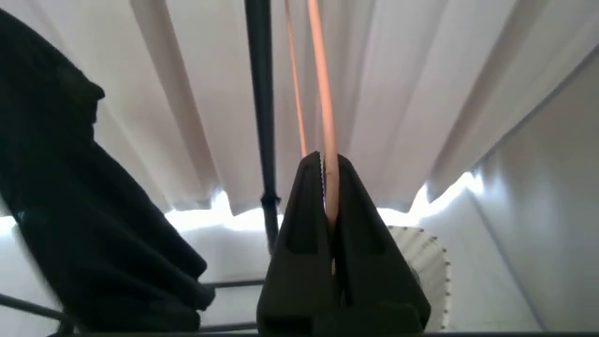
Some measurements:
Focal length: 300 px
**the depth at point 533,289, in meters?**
1.132 m.

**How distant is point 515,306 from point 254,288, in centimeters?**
They're about 101.0 cm apart.

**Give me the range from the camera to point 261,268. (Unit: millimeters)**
About 1168 mm.

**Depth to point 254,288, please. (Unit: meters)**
Close to 1.129 m.

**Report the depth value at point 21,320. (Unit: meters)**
Depth: 1.030 m.

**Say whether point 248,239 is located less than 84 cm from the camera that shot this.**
Nope.

